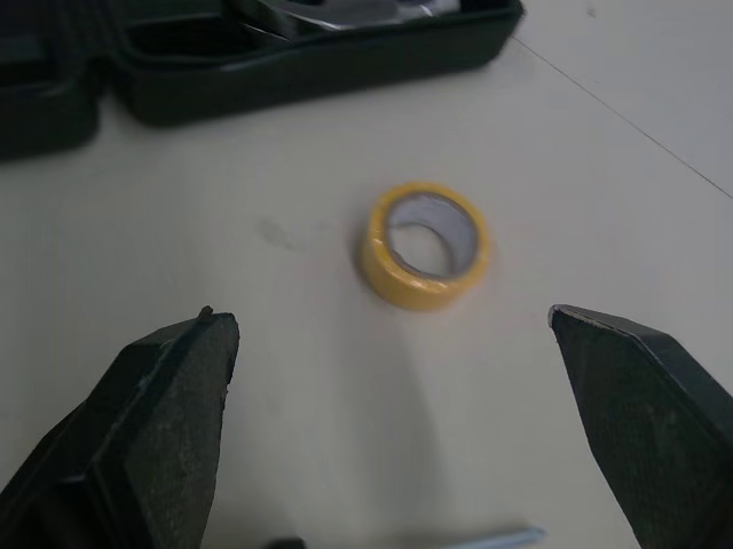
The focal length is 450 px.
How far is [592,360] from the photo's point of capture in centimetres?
8.3

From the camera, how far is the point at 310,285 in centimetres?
15.5

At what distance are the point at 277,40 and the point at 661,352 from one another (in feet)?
0.62

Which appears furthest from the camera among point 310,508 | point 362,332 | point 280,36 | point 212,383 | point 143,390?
point 280,36

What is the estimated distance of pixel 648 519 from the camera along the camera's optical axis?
0.222 ft

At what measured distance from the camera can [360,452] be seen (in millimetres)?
131

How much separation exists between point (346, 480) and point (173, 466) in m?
0.07

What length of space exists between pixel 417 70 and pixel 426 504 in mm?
182

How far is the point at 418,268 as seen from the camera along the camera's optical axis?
0.537 ft

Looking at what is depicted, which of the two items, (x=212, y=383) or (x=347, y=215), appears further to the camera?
(x=347, y=215)

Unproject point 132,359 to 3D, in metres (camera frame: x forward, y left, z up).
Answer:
(0.068, 0.035, -0.013)

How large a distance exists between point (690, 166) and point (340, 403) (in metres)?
0.21

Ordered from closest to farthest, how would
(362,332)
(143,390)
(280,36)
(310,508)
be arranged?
1. (143,390)
2. (310,508)
3. (362,332)
4. (280,36)

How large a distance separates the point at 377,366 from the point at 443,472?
0.122 feet

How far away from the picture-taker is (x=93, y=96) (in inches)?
6.47

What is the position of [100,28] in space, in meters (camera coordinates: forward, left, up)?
(0.164, 0.098, 0.090)

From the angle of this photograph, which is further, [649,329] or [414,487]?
[414,487]

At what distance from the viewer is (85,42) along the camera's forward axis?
160 millimetres

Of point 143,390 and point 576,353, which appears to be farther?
point 576,353

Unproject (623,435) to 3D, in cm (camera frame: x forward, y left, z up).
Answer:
(7.4, -4.3, -2.7)

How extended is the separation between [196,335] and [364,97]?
15.2cm

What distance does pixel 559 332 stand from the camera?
9.7cm

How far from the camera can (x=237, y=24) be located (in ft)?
0.62
